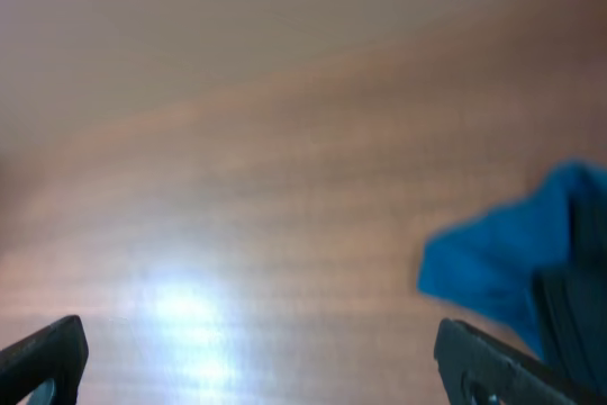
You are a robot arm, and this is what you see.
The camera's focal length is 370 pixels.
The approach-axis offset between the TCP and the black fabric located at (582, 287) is 148 millimeters.
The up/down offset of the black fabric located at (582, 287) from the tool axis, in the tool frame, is 99 millimeters down.
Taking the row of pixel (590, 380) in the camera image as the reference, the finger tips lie above it.
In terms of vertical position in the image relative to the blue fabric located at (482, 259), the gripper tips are further down.
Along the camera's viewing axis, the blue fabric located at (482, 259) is 323 millimeters out.
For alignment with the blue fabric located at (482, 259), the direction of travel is right.
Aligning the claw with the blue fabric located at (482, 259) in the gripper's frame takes 189 millimeters to the right and 110 millimeters down.
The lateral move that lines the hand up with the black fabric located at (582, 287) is 233 millimeters to the right.
